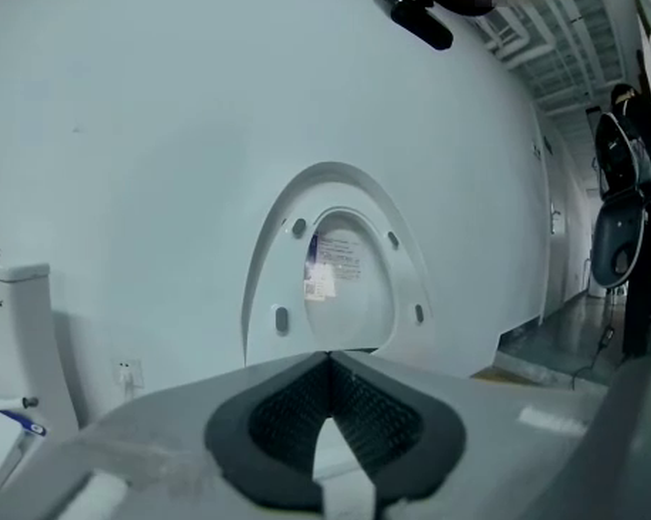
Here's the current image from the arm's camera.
**Could you tell me how far apart the spot at <276, 341> and the raised lid at <337, 273> really are, in inches? Number only.**
8.5

**Estimate the camera's range to the spot at <330, 172>. In inches, please. Number only.**
19.8

**Judging by depth only, is the raised lid at <337, 273> nearer to the viewer than the spot at <262, 257>? Yes or no?**
no

**Which is further into the scene, the spot at <276, 341> or the spot at <336, 176>?**
spot at <336, 176>

